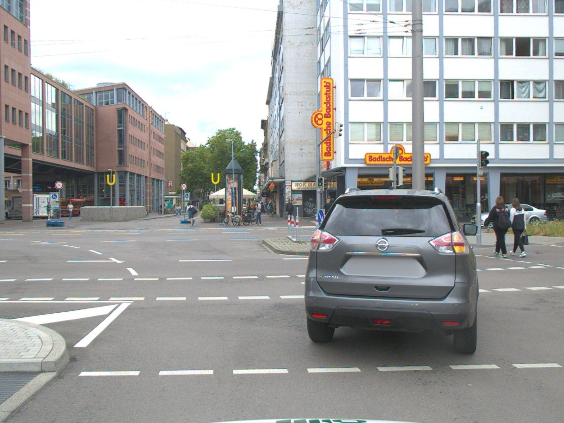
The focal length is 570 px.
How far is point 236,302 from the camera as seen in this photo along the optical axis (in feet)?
29.2

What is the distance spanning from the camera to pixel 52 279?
38.8 feet

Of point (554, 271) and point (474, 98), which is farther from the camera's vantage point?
point (474, 98)

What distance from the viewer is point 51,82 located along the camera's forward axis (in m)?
74.8

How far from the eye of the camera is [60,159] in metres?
77.6

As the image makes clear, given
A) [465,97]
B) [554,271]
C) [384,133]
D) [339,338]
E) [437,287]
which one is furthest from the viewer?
[465,97]

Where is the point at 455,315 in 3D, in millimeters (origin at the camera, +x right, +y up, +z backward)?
(1594, -907, -5201)

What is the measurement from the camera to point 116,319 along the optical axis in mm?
7640

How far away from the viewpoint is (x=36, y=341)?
5964mm

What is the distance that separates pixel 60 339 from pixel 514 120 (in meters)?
38.6

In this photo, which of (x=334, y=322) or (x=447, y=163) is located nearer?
(x=334, y=322)

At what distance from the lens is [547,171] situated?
39739mm

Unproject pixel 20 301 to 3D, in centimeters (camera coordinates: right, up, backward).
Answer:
(-411, -135, -901)

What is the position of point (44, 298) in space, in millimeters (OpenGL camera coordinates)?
(-3864, -1344, -9327)

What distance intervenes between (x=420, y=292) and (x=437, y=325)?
34 cm

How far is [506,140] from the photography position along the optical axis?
39.2 m

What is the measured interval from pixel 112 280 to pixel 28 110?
4658 cm

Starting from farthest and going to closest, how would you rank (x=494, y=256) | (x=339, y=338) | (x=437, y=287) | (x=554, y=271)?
1. (x=494, y=256)
2. (x=554, y=271)
3. (x=339, y=338)
4. (x=437, y=287)

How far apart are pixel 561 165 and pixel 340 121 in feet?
51.6

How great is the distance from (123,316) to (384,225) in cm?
375

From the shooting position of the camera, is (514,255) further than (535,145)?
No

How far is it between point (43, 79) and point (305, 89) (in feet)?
123

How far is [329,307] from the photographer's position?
5553 mm
